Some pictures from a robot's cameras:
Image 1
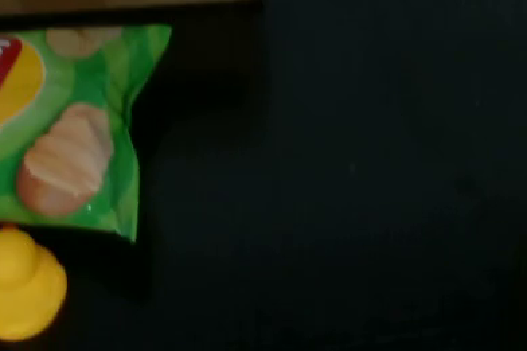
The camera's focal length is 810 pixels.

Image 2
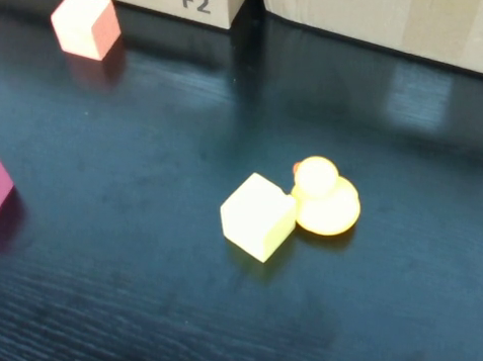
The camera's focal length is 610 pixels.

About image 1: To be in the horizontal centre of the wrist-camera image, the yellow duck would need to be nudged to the right.
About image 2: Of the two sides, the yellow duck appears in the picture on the right.
